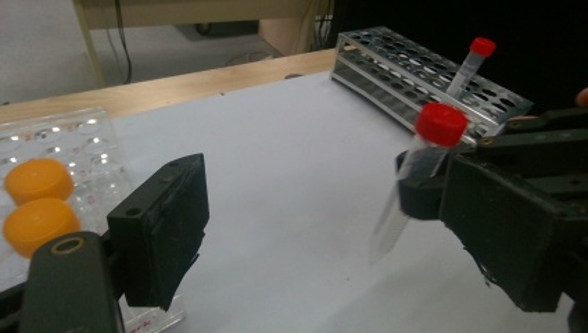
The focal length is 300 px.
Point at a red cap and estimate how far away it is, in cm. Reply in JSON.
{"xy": [441, 121], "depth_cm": 12.9}
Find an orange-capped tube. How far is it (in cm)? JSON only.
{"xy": [39, 179], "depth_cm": 12.1}
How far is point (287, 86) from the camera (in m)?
0.445
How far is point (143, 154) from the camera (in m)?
0.304
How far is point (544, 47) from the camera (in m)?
0.807
